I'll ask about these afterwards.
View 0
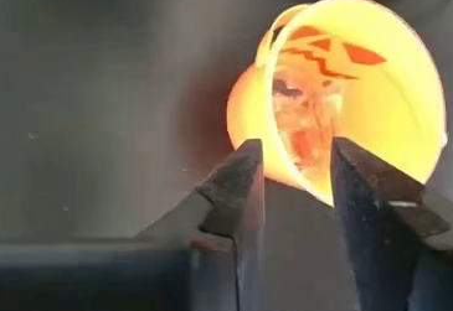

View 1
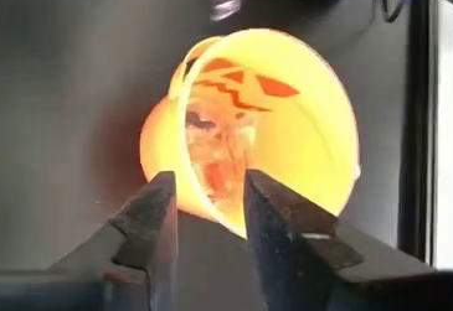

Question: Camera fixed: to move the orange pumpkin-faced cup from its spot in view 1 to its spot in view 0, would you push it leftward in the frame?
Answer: no

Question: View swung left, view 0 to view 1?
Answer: no

